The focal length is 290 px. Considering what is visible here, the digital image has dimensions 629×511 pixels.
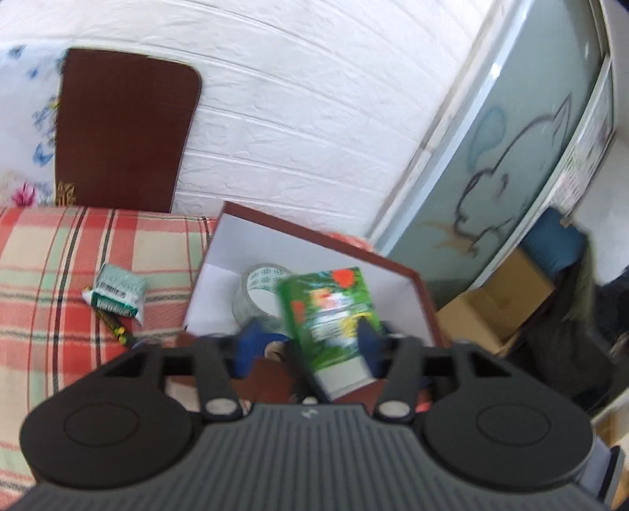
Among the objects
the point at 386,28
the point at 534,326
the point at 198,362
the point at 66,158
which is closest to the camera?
the point at 198,362

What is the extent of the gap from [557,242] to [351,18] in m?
1.33

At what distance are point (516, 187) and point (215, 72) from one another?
3.581ft

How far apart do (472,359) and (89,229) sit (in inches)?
17.03

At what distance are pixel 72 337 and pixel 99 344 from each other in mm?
33

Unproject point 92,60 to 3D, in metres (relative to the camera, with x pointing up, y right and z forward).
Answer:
(0.246, -0.274, 0.234)

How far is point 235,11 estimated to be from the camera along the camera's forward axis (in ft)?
0.95

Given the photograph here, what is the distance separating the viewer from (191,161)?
1.402ft

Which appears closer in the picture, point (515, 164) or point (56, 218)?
point (56, 218)

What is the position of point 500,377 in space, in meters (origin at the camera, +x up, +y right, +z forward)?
(-0.035, 0.054, 0.063)

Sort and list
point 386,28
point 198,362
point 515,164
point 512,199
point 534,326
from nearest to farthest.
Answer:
1. point 198,362
2. point 386,28
3. point 515,164
4. point 512,199
5. point 534,326

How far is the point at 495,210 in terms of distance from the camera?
0.93m

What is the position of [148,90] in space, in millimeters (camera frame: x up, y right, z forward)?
(216, -211, 303)

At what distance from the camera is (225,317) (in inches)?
13.22

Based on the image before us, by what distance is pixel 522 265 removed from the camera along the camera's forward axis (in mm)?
1160

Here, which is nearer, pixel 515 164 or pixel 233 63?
pixel 233 63

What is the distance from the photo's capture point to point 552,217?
104.1 cm

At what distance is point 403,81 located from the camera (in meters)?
0.47

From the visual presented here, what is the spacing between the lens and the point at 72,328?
22.6 centimetres

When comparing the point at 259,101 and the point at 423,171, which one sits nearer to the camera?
the point at 259,101

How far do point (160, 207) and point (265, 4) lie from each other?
35.1cm

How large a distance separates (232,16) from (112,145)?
0.804 feet

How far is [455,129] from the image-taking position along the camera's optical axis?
0.56 metres
